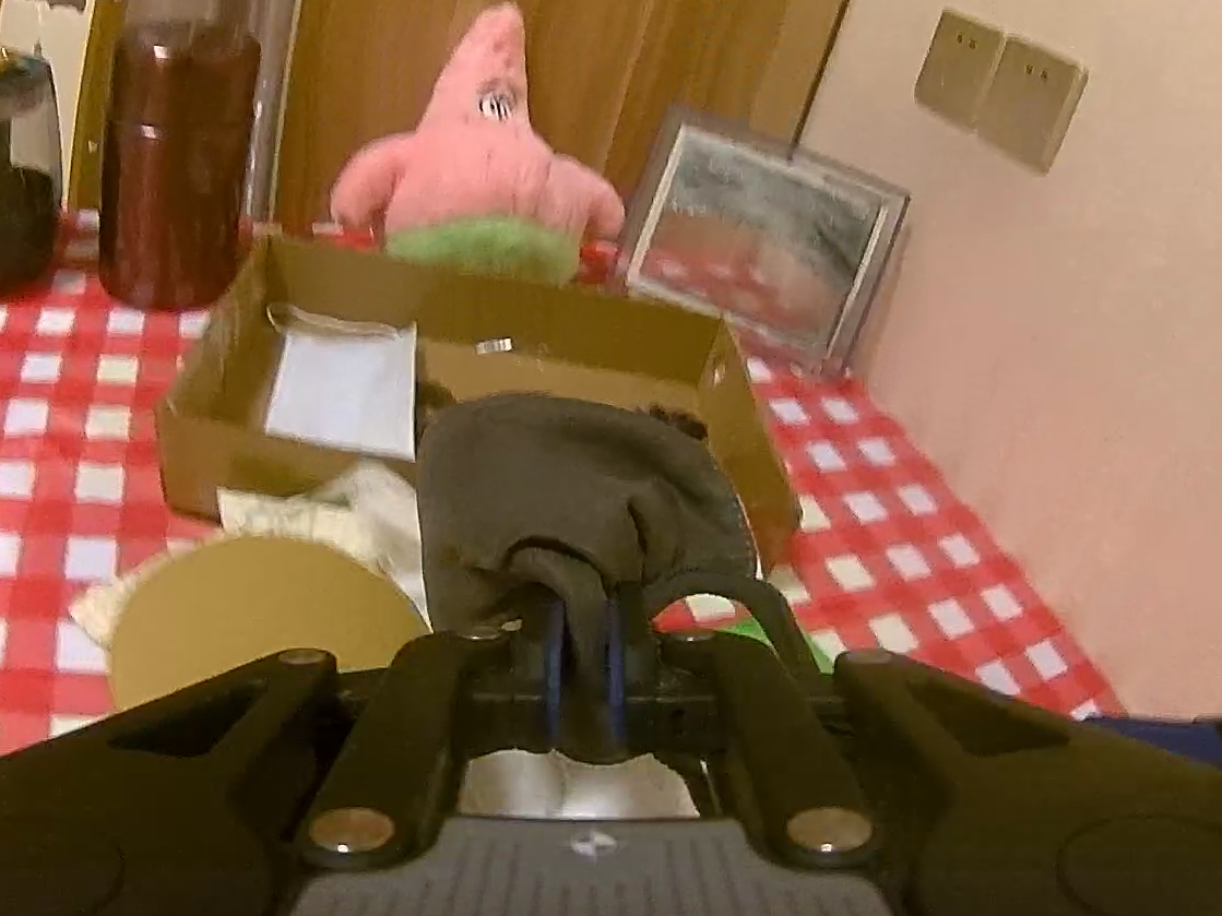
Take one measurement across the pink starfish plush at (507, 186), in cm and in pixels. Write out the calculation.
Actual size ≈ 16.2 cm
Edges: (425, 113), (578, 249)
Apparent size = √((578 − 425)² + (249 − 113)²) = 205 px
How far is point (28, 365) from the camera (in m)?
0.44
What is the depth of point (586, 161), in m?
0.74
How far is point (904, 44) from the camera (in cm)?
65.3
